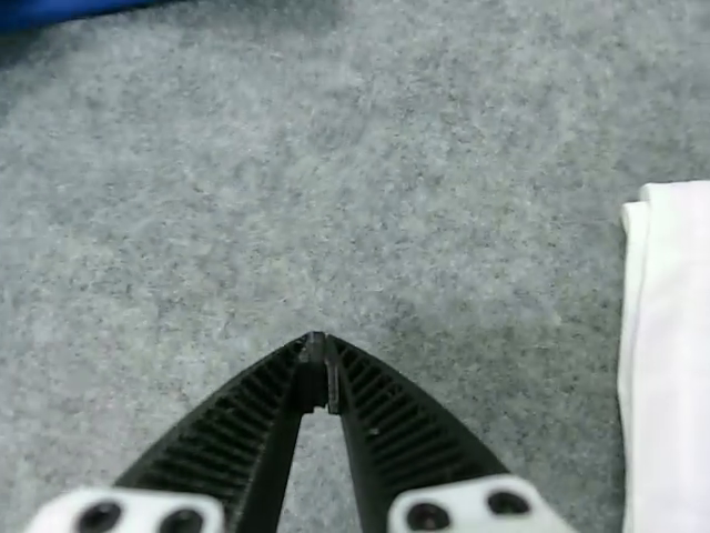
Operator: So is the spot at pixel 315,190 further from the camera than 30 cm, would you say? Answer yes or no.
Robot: No.
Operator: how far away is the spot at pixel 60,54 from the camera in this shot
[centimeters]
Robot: 17.9 cm.
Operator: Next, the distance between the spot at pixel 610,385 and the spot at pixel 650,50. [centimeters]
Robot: 10.6 cm.
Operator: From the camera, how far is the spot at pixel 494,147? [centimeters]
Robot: 16.1 cm.
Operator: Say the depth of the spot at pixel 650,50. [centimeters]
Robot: 16.0 cm.
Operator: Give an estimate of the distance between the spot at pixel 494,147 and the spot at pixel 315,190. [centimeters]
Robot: 5.9 cm.
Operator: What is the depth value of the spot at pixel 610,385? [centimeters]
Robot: 14.9 cm.
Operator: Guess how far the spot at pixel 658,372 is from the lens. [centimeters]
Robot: 14.7 cm.
